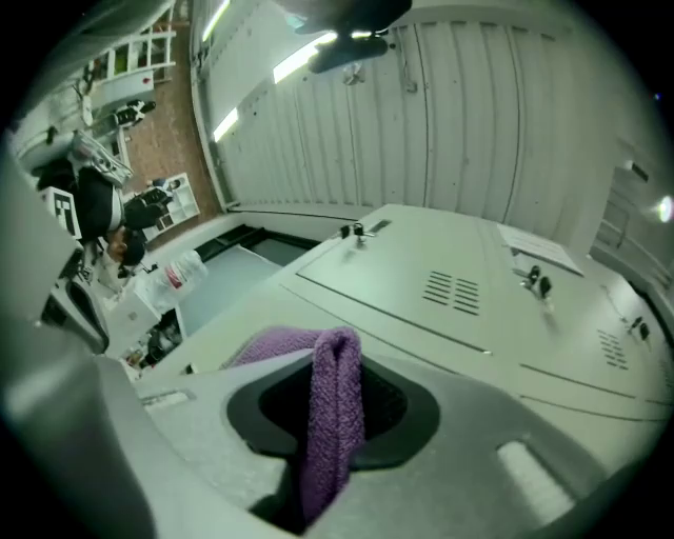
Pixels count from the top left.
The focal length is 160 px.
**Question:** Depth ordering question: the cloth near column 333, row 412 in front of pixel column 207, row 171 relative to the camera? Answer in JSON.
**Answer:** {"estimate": true}

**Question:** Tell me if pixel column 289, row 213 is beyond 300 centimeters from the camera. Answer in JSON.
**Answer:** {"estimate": false}

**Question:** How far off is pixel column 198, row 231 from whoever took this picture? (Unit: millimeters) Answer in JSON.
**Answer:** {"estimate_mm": 2886}

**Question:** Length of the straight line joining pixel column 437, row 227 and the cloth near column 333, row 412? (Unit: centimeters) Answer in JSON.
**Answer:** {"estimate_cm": 39.8}

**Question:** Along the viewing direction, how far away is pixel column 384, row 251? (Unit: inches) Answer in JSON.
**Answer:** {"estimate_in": 10.7}

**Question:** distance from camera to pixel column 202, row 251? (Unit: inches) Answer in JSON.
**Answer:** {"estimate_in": 110.4}

